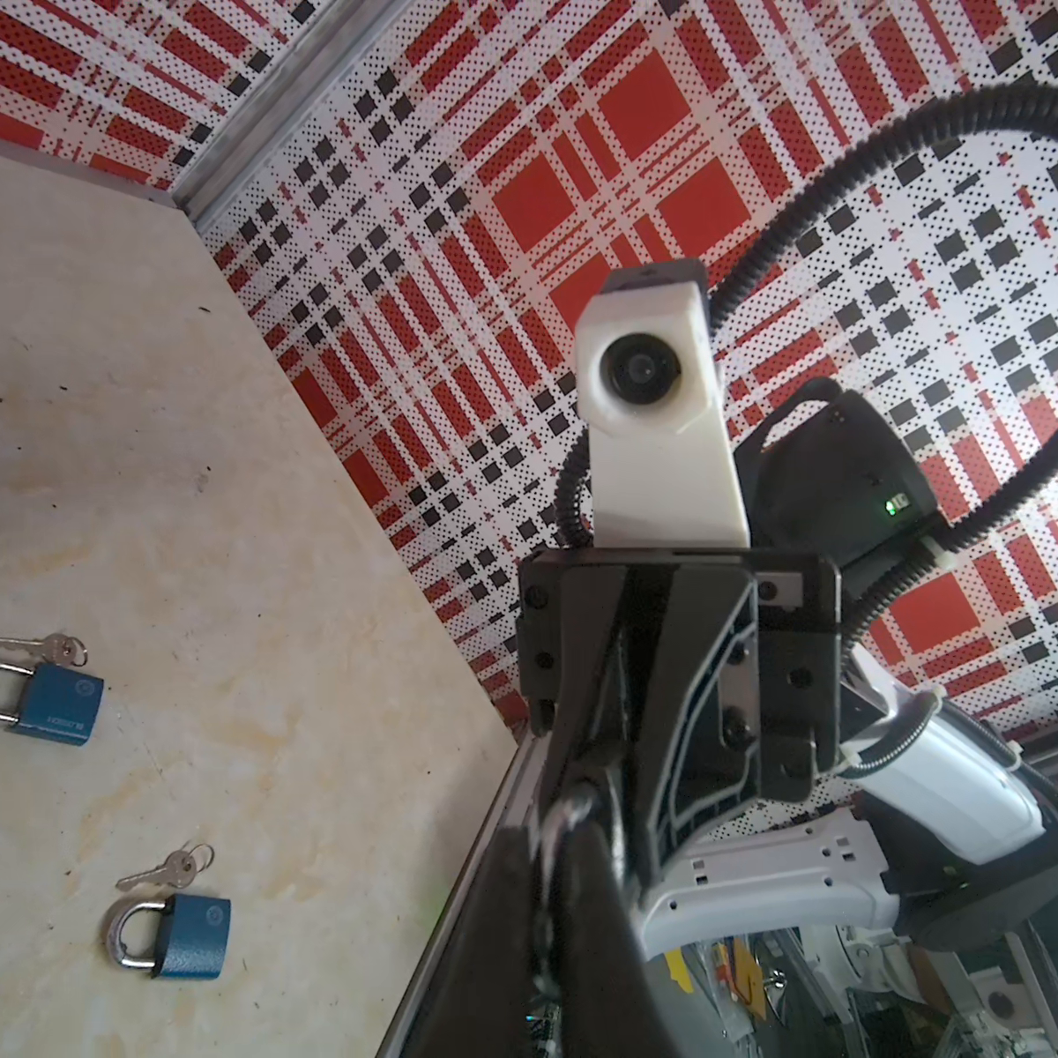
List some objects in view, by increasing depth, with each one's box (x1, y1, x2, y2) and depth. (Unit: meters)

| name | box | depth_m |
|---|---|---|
| blue padlock | [106, 893, 231, 980] | 0.330 |
| silver key | [116, 850, 199, 891] | 0.354 |

